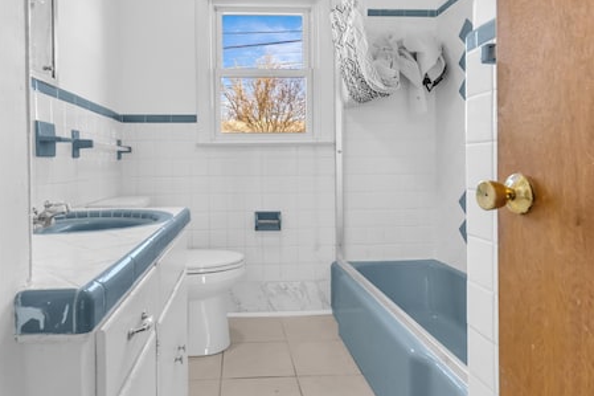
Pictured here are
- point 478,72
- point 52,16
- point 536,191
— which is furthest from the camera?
point 52,16

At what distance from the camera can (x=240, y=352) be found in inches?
89.2

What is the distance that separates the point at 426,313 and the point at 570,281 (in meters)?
2.19

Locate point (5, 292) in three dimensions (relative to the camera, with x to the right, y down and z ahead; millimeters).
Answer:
(-371, 120, 509)

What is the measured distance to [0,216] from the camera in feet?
1.61

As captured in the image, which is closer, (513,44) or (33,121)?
(513,44)

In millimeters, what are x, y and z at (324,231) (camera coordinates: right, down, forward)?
(175, 214, 2833)

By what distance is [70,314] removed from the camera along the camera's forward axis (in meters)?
0.55

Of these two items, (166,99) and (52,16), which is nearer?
(52,16)

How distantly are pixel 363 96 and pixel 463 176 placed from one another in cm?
75

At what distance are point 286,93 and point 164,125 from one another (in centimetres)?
84

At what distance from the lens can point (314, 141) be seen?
277 cm

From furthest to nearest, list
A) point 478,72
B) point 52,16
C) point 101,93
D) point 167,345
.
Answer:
point 101,93 > point 52,16 > point 167,345 > point 478,72

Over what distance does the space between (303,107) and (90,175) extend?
1.45 metres

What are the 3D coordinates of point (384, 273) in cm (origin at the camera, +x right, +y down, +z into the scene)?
(55, 48, 279)

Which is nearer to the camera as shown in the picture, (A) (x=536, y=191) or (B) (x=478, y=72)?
(A) (x=536, y=191)

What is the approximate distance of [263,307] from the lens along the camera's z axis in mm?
2819

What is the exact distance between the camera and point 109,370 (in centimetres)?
64

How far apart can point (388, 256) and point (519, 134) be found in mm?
2199

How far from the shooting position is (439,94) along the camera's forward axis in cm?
278

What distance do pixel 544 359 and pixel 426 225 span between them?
223cm

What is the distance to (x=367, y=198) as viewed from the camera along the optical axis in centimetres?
284

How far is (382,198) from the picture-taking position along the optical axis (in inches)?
112
